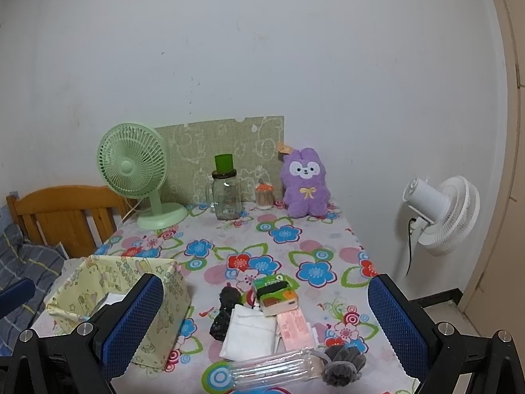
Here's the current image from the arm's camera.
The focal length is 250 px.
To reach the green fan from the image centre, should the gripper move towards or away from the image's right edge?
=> away from
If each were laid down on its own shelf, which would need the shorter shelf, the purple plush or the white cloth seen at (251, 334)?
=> the white cloth
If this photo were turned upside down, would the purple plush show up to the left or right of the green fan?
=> left
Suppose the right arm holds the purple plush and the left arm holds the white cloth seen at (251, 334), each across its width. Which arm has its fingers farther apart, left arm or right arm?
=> right arm
